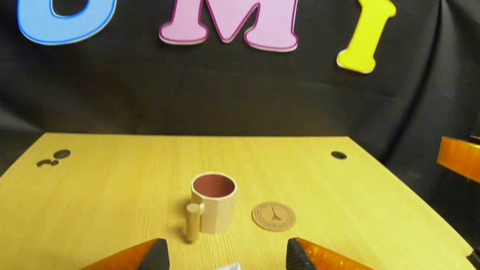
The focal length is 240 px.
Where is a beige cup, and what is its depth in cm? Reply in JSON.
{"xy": [213, 185], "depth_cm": 42.6}
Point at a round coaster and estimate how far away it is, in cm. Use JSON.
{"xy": [273, 216], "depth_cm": 46.2}
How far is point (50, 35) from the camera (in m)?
0.425
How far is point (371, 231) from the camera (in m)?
0.423
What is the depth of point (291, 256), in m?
0.135
